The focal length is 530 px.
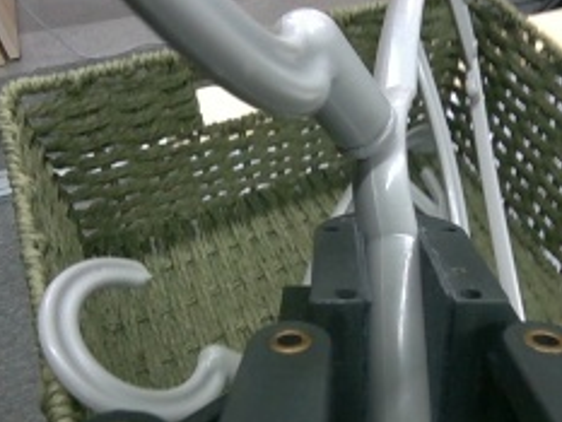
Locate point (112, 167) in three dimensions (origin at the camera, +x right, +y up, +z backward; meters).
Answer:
(-0.087, 0.022, -0.285)

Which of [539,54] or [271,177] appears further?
[271,177]

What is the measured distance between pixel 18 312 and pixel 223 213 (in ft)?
2.886

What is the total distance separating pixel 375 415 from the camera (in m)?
0.077

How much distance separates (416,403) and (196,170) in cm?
24.9

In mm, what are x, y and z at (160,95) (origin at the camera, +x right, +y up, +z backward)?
(-58, 57, -266)

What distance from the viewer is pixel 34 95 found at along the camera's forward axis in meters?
0.243

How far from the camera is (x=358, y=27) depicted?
0.932 ft

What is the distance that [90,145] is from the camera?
0.270 metres

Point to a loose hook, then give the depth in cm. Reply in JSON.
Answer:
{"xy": [63, 338], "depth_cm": 15.3}

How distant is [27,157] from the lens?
8.93 inches

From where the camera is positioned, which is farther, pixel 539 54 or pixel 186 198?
pixel 186 198

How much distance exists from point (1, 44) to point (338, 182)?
152.2 centimetres

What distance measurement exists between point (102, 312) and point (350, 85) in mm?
245

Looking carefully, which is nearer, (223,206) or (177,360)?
(177,360)

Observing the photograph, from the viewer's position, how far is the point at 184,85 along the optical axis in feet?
0.879

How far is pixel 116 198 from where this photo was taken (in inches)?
11.86

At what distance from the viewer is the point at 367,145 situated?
95 mm
